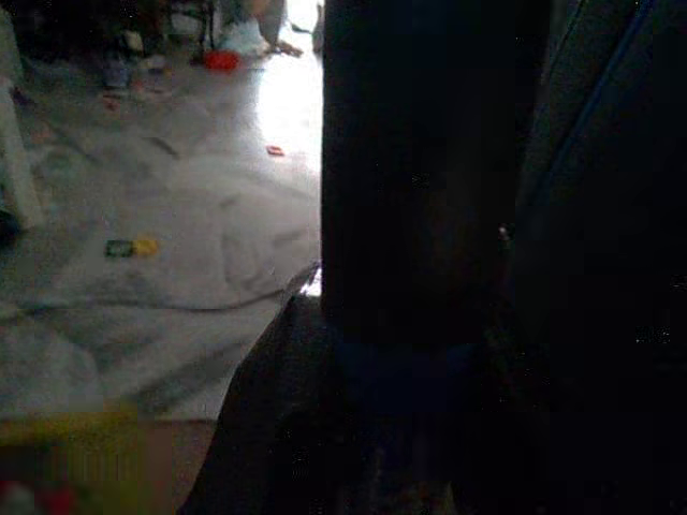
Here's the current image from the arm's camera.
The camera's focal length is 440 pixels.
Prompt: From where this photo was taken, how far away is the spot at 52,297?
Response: 1057 mm

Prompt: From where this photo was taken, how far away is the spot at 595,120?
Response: 628 mm

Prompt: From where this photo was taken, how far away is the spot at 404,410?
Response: 66 mm

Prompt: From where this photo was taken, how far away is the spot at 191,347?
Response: 1037 mm

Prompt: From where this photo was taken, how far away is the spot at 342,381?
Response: 65 mm

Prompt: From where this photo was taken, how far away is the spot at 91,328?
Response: 1014 mm

